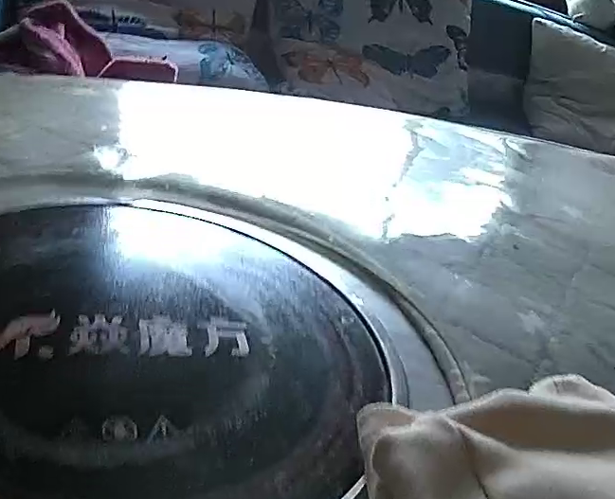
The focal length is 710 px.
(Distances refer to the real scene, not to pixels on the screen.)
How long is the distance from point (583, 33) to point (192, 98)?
6.569 feet

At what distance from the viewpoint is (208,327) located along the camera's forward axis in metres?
0.286

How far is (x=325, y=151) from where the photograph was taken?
0.495 m

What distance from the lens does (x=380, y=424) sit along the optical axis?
0.786 ft

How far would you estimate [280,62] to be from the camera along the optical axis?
1809 millimetres

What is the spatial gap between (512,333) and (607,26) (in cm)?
232.1

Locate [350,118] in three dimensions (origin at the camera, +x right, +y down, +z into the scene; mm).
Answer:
(34, -109, 578)

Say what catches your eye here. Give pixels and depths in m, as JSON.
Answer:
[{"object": "cream garment", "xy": [614, 489], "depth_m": 0.209}, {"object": "black hotplate", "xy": [102, 365], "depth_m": 0.250}, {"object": "round table", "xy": [567, 242], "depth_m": 0.461}]

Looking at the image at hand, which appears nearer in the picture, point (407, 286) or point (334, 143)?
point (407, 286)

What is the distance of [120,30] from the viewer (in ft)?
5.153

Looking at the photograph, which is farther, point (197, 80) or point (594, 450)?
point (197, 80)

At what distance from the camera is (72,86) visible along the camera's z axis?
0.514m

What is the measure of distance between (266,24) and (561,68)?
964 mm

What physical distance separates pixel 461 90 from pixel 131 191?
5.799 feet

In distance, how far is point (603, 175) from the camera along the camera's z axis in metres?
0.643

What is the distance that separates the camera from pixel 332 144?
0.509 m

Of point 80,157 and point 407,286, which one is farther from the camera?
point 80,157

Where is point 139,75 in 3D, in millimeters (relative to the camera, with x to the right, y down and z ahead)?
(-336, -361, 1374)
